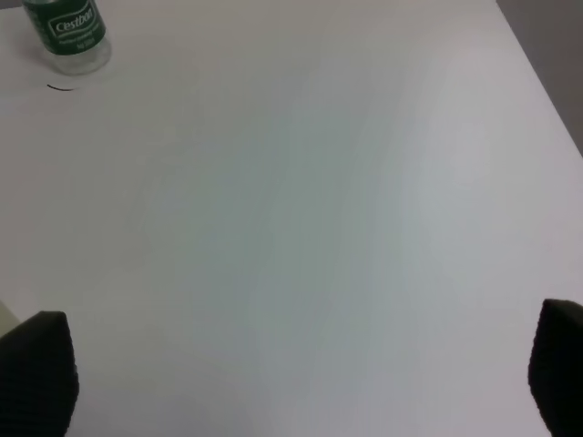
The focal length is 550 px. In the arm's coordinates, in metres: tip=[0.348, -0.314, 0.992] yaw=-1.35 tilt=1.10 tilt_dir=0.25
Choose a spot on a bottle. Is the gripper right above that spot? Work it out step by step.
Bottle: at (66, 35)
Where the gripper would land: below the picture
Error right in the picture ≈ -0.184 m
Error up in the picture ≈ 0.360 m
Picture right, in the arm's axes = (cos(yaw), sin(yaw)) = (cos(-1.35), sin(-1.35)) = (0.219, -0.976)
Picture up, in the arm's axes = (-sin(yaw), cos(yaw)) = (0.976, 0.219)
Move = error right × picture right + error up × picture up = -0.184 × (0.219, -0.976) + 0.360 × (0.976, 0.219) = (0.311, 0.258) m
Target = tip + move = (0.348, -0.314) + (0.311, 0.258) = (0.659, -0.056) m
Distance to move = √(0.311² + 0.258²) = 0.404 m
Lined up (within 0.02 m)? 0.404 ≥ 0.02, so no
